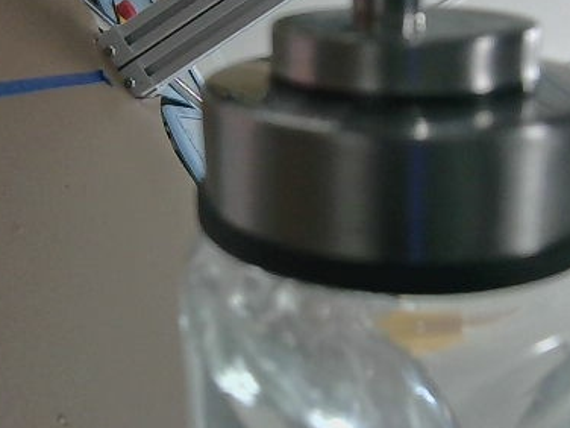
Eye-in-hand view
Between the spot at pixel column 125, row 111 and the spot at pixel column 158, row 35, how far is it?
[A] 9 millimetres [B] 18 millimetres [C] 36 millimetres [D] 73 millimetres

D

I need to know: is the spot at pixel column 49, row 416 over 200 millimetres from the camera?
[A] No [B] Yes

B

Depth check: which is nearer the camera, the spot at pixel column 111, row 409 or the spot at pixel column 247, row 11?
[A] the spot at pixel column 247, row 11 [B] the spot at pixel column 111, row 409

B

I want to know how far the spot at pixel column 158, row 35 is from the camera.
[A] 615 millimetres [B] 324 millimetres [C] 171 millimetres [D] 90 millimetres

A

